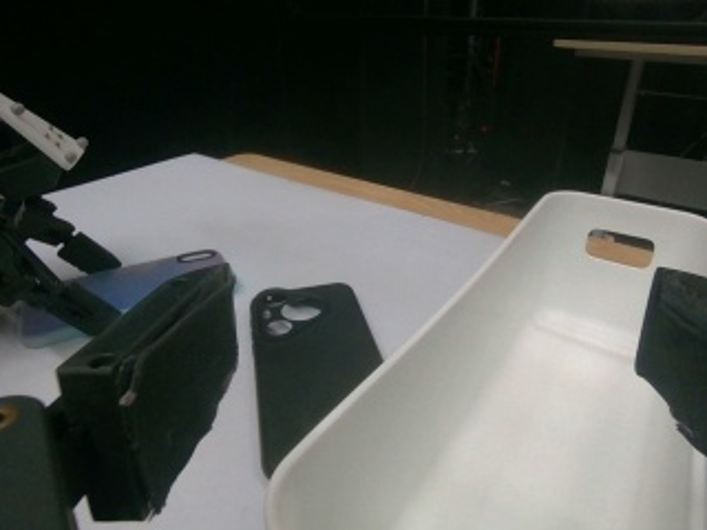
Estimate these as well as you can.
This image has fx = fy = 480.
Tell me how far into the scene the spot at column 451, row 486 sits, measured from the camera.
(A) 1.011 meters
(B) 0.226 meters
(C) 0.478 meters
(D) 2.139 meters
B
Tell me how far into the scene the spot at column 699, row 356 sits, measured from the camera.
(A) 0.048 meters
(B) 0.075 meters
B
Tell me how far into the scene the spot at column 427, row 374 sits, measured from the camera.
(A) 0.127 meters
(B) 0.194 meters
B
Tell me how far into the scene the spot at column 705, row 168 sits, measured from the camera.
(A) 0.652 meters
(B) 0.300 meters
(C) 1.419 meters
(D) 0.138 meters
C
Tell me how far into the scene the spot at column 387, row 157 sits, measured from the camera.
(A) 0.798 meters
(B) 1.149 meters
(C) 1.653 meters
C
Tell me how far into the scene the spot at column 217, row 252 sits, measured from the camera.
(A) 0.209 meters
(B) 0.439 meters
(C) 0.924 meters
B
